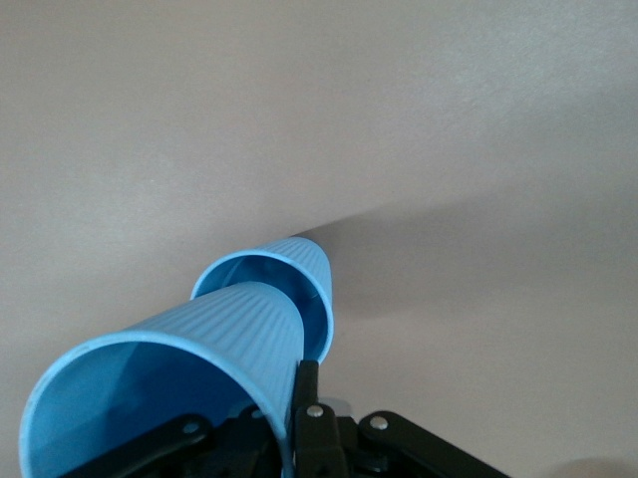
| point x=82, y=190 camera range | 329 millimetres. |
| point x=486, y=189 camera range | 282 millimetres. |
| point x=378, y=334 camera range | 319 millimetres. |
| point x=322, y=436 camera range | 100 millimetres. |
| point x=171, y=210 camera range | 321 millimetres. |
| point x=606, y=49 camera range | 253 millimetres. |
